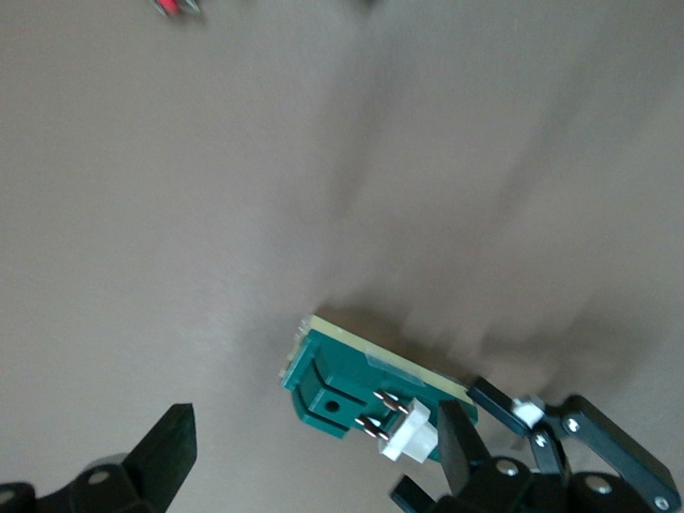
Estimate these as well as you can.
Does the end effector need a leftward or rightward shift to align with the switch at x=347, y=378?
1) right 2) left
1
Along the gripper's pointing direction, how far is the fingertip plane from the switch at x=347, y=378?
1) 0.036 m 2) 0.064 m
2
